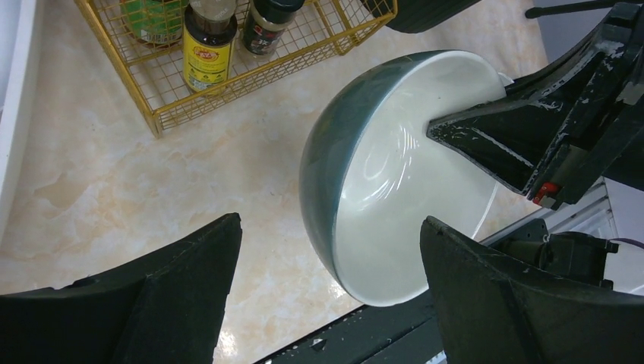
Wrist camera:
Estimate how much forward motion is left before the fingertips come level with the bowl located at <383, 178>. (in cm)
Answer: 8.1 centimetres along the approach axis.
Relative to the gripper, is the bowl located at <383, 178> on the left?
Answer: no
